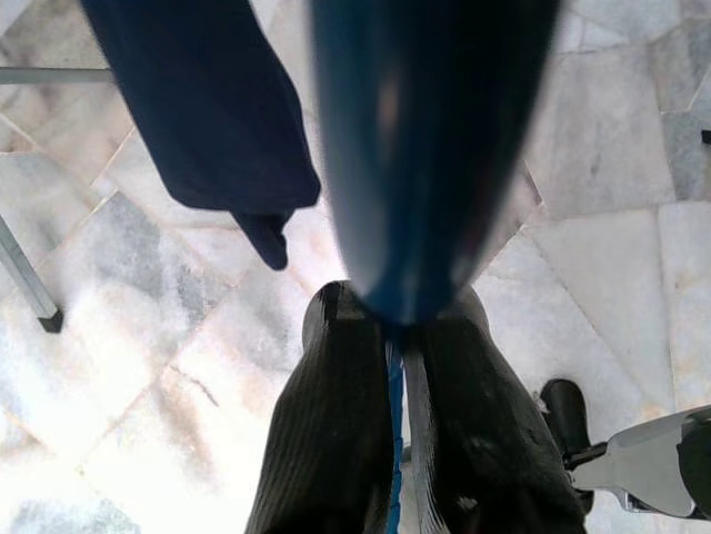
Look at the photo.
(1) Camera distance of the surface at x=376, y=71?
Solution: Approx. 7.1cm.
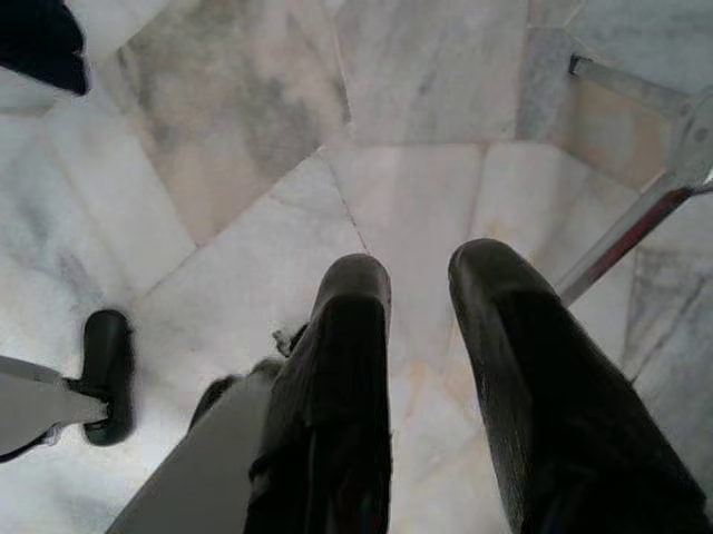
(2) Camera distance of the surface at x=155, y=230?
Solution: Approx. 66.2cm.
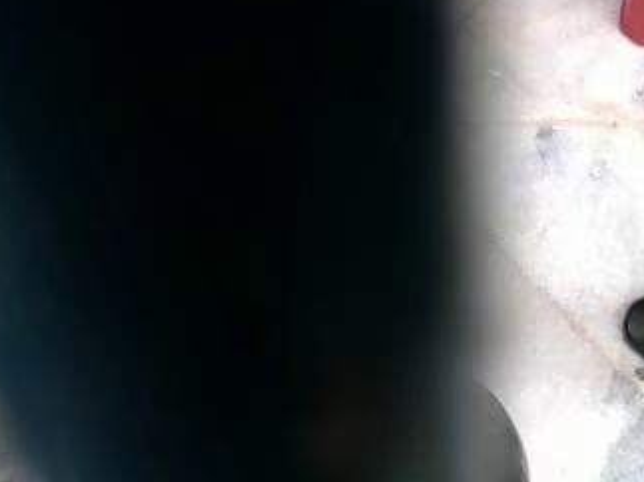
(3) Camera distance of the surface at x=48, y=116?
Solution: Approx. 10.7cm.
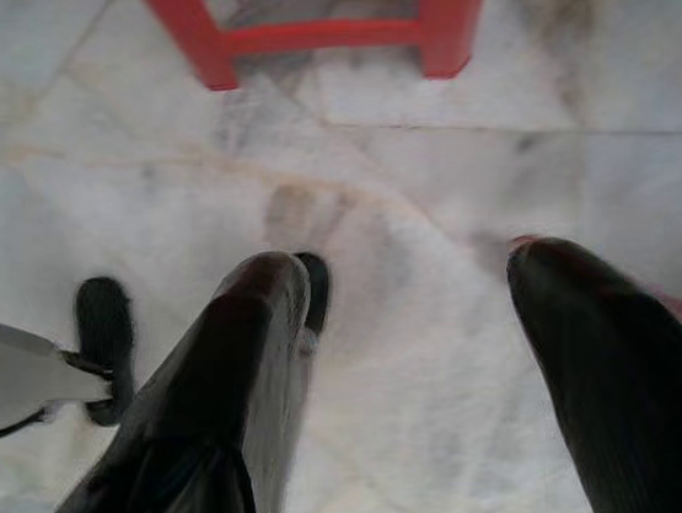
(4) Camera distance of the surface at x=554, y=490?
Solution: Approx. 64.3cm.
